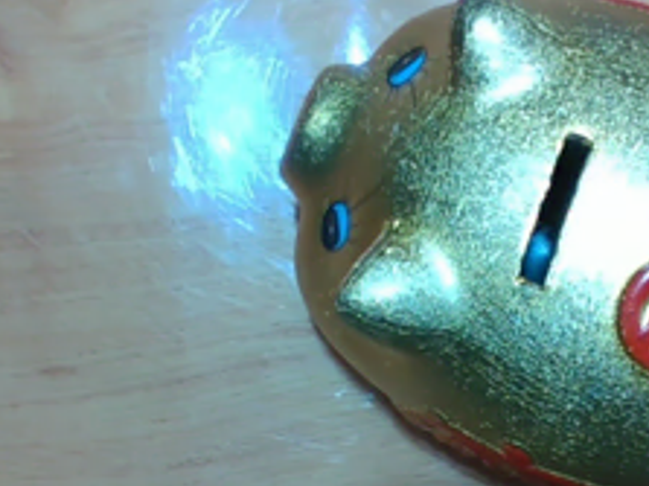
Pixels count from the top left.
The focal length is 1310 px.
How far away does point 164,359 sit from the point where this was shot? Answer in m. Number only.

0.428

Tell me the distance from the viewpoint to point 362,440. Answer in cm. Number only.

42.5

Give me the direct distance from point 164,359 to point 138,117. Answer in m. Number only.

0.079

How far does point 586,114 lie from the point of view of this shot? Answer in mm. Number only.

310

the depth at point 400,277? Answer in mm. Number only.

314

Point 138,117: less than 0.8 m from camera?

yes

